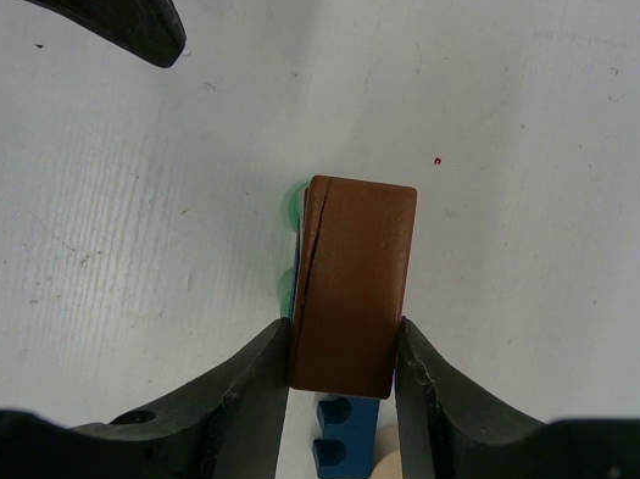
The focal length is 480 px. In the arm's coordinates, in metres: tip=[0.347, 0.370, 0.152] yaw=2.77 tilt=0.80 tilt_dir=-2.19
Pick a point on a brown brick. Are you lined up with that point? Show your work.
Brown brick: pixel (354, 276)
Where the gripper would land if it went straight down: (343, 329)
Error right in the picture ≈ -0.001 m
Error up in the picture ≈ 0.019 m
Picture right, in the arm's axes = (cos(yaw), sin(yaw)) = (cos(2.77), sin(2.77)) = (-0.932, 0.363)
Picture up, in the arm's axes = (-sin(yaw), cos(yaw)) = (-0.363, -0.932)
Move = error right × picture right + error up × picture up = -0.001 × (-0.932, 0.363) + 0.019 × (-0.363, -0.932) = (-0.006, -0.018) m
Goal = tip + move = (0.347, 0.370) + (-0.006, -0.018) = (0.341, 0.352) m
Length of the move = √((-0.006)² + (-0.018)²) = 0.019 m
Lined up (within 0.02 m)? 0.019 < 0.02, so yes
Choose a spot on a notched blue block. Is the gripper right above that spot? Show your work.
Notched blue block: pixel (345, 438)
Where the gripper would land if it went straight down: (343, 329)
Error right in the picture ≈ 0.023 m
Error up in the picture ≈ -0.086 m
Picture right, in the arm's axes = (cos(yaw), sin(yaw)) = (cos(2.77), sin(2.77)) = (-0.932, 0.363)
Picture up, in the arm's axes = (-sin(yaw), cos(yaw)) = (-0.363, -0.932)
Move = error right × picture right + error up × picture up = 0.023 × (-0.932, 0.363) + (-0.086) × (-0.363, -0.932) = (0.010, 0.089) m
Goal = tip + move = (0.347, 0.370) + (0.010, 0.089) = (0.357, 0.459) m
Length of the move = √(0.010² + 0.089²) = 0.090 m
Lined up (within 0.02 m)? 0.090 ≥ 0.02, so no
